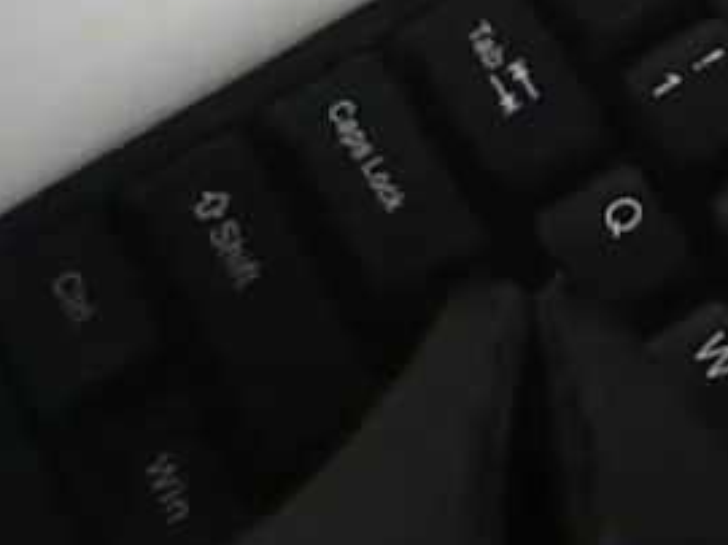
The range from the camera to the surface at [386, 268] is 156 millimeters.
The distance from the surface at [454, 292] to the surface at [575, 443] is 68 millimeters.
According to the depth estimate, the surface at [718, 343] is 148 millimeters from the camera.
